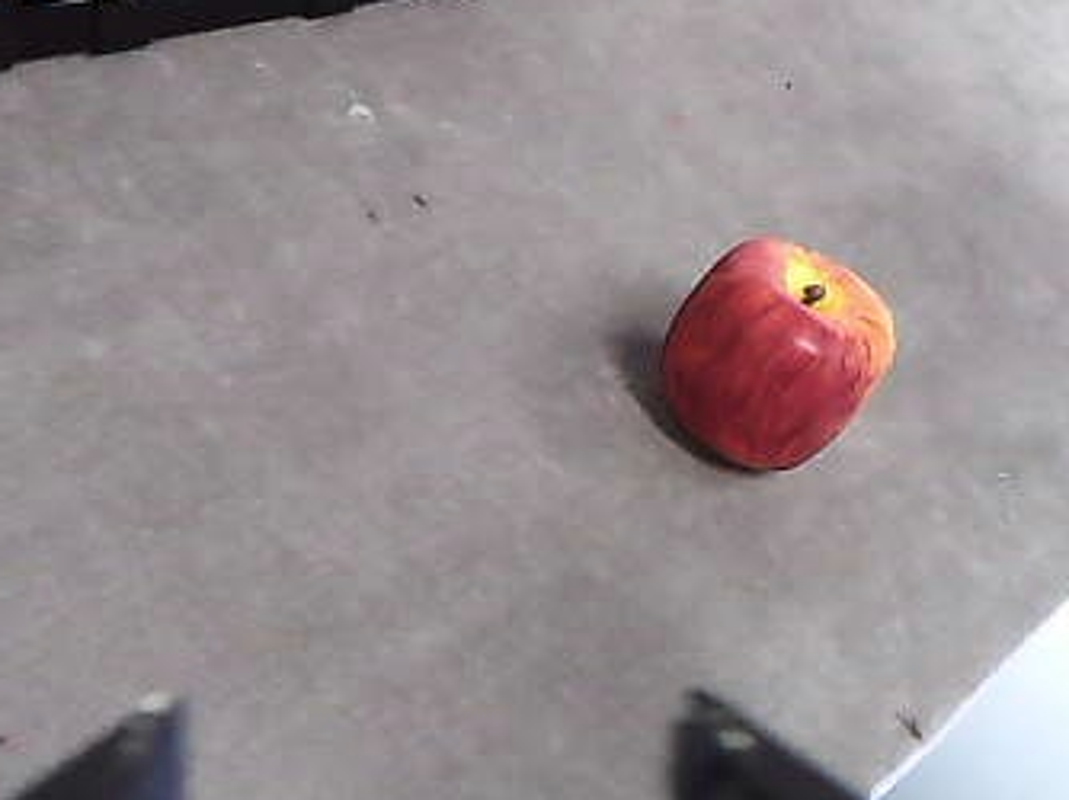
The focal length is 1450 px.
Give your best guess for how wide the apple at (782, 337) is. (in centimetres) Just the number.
6.8
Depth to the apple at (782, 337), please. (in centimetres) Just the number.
46.8
